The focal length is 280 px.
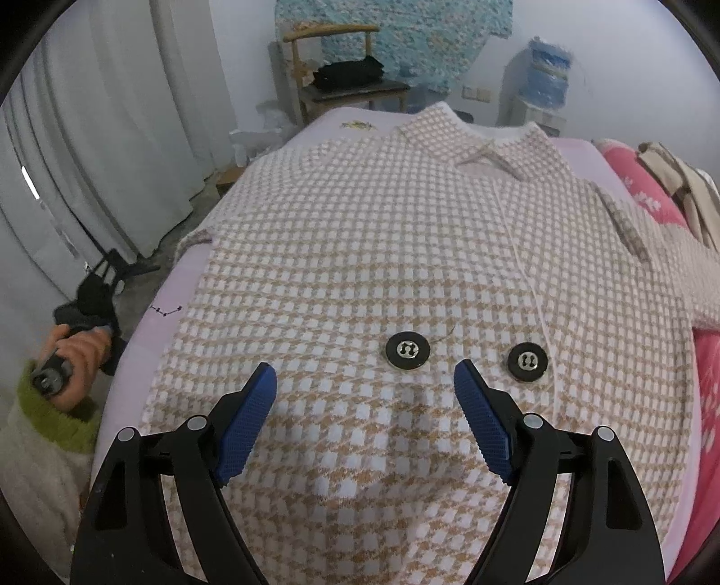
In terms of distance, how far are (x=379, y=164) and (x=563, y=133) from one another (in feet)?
4.821

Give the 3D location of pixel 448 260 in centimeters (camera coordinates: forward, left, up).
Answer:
(19.9, -6.1, 2.6)

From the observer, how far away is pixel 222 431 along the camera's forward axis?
0.068 meters

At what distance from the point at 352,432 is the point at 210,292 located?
0.156 meters

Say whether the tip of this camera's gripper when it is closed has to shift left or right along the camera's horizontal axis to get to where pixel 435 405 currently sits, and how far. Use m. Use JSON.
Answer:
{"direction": "right", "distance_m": 0.034}

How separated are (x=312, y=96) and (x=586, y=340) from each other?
1082mm

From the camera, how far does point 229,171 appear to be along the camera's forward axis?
0.961 metres

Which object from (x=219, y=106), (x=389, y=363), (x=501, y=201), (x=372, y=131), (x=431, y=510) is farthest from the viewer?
(x=219, y=106)

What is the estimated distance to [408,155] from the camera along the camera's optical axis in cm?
29.8

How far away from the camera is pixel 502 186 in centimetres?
27.0

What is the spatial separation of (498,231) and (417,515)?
22.1 cm

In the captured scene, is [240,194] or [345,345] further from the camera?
[240,194]

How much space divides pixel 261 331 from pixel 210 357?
0.044 meters

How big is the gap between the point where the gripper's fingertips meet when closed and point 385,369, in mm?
24

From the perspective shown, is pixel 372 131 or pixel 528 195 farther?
pixel 372 131

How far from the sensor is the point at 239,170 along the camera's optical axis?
94.8 centimetres

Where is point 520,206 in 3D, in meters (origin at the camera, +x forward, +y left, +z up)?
(0.247, -0.161, 0.093)

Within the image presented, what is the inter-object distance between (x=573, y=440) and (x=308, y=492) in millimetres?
104

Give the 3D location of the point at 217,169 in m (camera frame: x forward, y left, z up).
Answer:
(1.318, 0.872, 0.730)

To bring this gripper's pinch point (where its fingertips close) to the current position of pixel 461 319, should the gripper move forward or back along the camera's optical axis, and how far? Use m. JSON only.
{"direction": "forward", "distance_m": 0.041}

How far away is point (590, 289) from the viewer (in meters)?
0.183

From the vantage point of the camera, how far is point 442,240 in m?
0.213

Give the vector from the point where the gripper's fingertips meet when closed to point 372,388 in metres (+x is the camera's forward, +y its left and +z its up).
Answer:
(0.009, -0.002, -0.012)

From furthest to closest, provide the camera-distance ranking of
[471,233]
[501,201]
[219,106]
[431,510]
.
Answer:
[219,106] → [501,201] → [471,233] → [431,510]

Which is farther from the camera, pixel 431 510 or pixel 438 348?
pixel 438 348

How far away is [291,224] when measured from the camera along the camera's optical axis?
0.779 ft

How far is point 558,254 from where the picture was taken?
0.209 m
